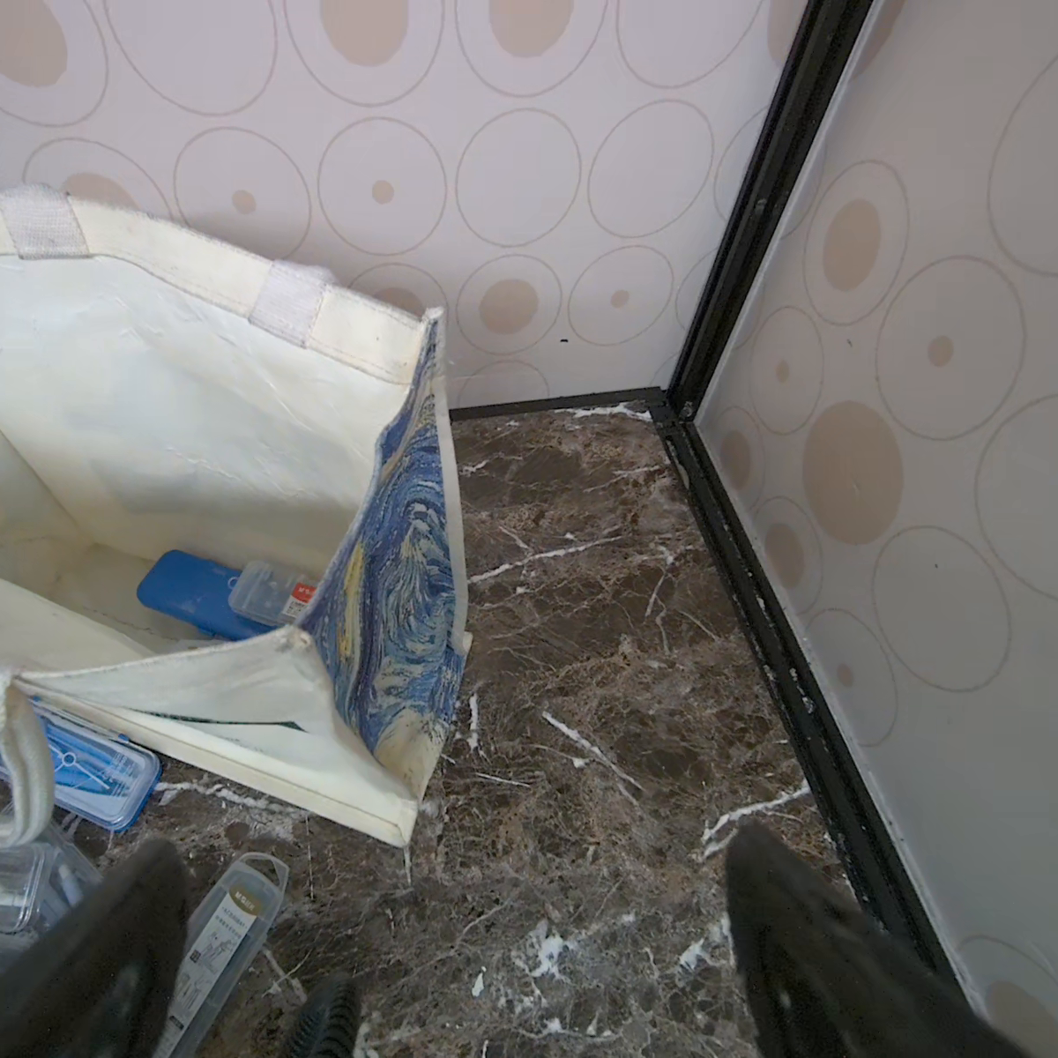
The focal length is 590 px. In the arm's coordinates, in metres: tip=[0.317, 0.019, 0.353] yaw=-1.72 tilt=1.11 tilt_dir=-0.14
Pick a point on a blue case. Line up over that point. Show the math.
Blue case: pixel (197, 592)
Where the gripper would land: (464, 970)
Gap right in the image ≈ -0.211 m
Gap up in the image ≈ 0.226 m
Image right, in the arm's axes = (cos(yaw), sin(yaw)) = (cos(-1.72), sin(-1.72)) = (-0.149, -0.989)
Image up, in the arm's axes = (-sin(yaw), cos(yaw)) = (0.989, -0.149)
Move = gap right × image right + gap up × image up = -0.211 × (-0.149, -0.989) + 0.226 × (0.989, -0.149) = (0.255, 0.175) m
New position = tip + move = (0.317, 0.019) + (0.255, 0.175) = (0.572, 0.194) m
Length of the move = √(0.255² + 0.175²) = 0.309 m
Already lined up (within 0.02 m)? 0.309 ≥ 0.02, so no
